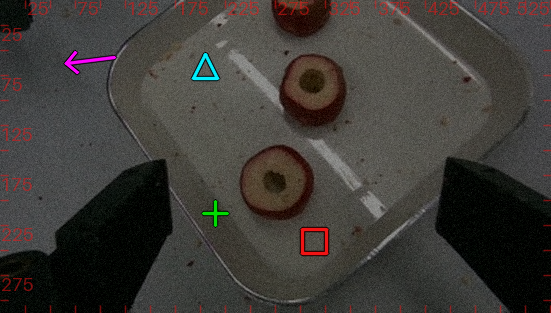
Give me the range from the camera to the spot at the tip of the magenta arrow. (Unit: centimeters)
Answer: roughly 19.3 centimeters
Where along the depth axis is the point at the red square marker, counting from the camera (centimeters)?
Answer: roughly 14.6 centimeters
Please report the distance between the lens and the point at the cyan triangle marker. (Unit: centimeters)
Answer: roughly 17.7 centimeters
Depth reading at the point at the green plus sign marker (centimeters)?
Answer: roughly 15.5 centimeters
